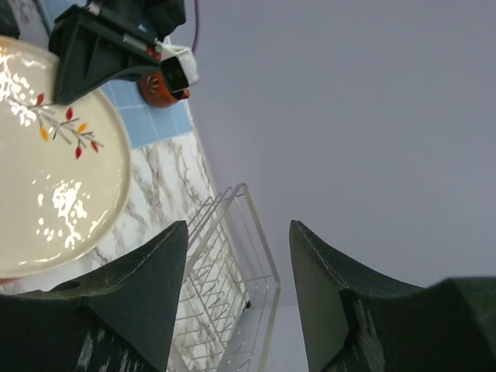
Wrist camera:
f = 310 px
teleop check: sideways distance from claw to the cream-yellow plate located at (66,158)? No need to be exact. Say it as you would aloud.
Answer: seventeen centimetres to the left
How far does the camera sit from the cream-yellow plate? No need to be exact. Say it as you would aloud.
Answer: thirty centimetres
